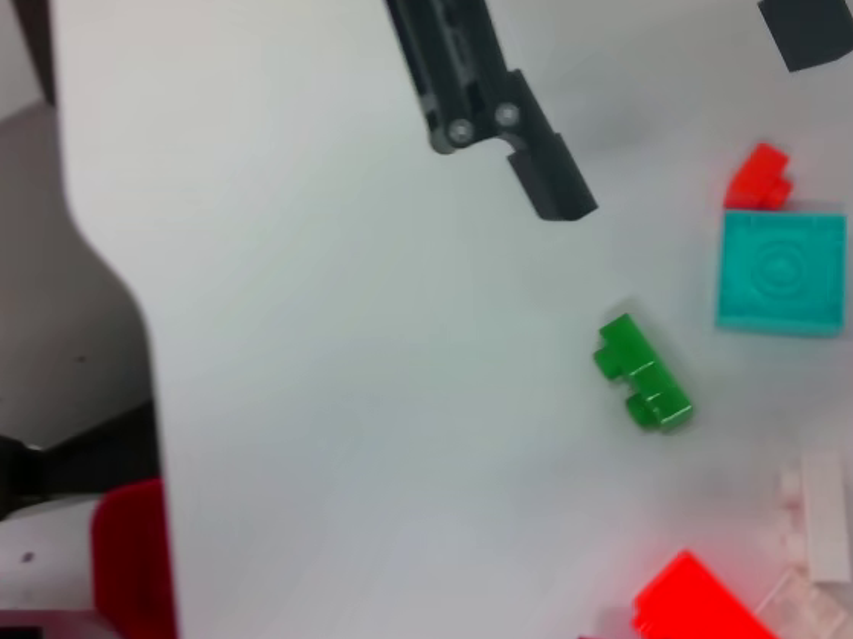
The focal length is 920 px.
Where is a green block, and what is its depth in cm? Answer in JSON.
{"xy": [641, 377], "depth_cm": 24.4}
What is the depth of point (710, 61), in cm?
27.7
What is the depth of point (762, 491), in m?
0.24
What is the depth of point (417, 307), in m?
0.27
